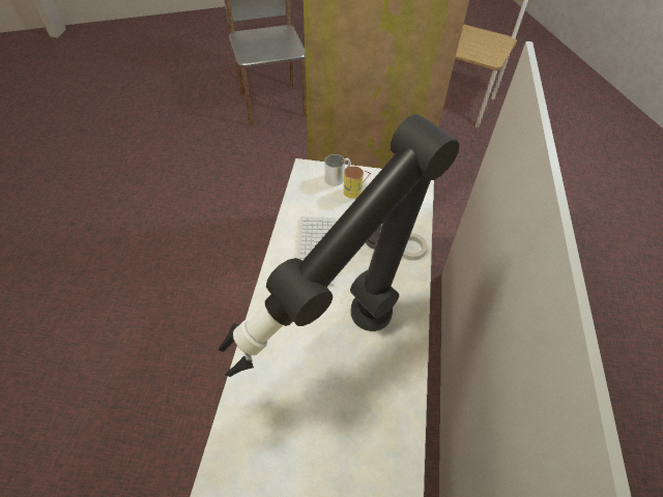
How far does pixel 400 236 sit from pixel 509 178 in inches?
18.91

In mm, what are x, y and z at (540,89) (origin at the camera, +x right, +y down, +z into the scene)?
(576, -439, 1258)

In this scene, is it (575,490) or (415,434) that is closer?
(575,490)

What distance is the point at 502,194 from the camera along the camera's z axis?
1444 mm

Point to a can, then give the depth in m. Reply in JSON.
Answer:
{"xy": [352, 181], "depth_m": 1.718}

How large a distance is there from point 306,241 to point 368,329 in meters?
0.406

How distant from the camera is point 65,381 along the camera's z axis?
2.022 metres

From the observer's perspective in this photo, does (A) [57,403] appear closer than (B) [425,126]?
No

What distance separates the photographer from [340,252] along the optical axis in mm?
962

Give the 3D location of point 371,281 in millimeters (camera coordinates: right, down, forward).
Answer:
(114, 93, 1302)

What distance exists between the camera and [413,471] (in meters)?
1.192

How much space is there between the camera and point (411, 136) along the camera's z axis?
970 millimetres

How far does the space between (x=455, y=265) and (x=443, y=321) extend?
28.7 cm

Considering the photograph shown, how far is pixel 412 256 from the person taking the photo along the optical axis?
1.595 metres

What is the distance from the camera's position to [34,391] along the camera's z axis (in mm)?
1991

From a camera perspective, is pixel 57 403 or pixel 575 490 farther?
pixel 57 403

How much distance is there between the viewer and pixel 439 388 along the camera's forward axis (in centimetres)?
202.8

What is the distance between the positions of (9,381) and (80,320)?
1.213 feet
